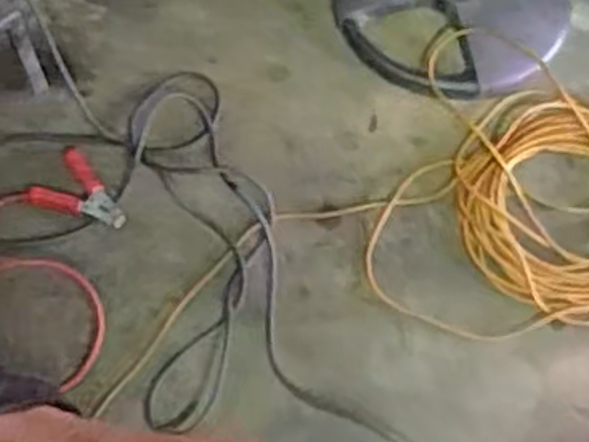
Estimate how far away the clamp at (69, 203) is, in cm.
156.9
